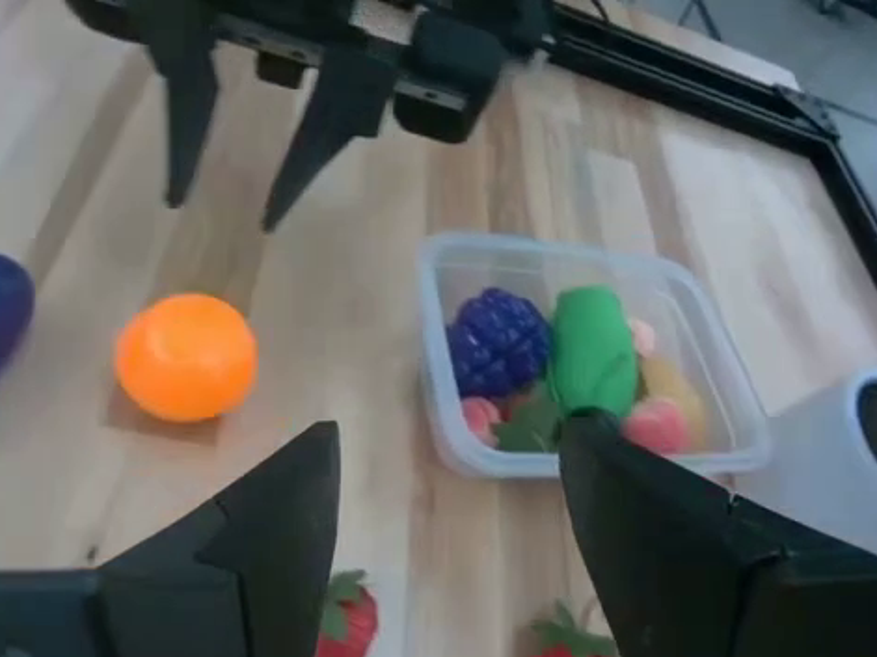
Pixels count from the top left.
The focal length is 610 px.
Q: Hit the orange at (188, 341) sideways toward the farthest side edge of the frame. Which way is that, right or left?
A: right
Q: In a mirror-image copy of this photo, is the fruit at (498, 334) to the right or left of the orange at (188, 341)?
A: left
